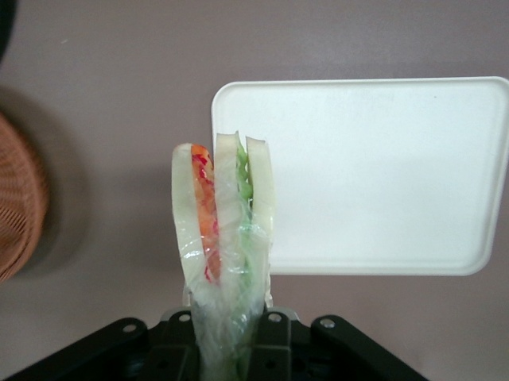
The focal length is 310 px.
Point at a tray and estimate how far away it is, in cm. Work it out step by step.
Pixel: (382, 175)
Edge pixels: (360, 79), (360, 275)
Span in the image = 275 - 79 = 196 px
True span ~ 27.0 cm
Distance from the camera = focal length * true span / span in the image = 310 * 27.0 / 196 = 42.7 cm
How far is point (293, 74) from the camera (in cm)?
39.0
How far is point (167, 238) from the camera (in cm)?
45.5
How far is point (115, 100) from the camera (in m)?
0.411
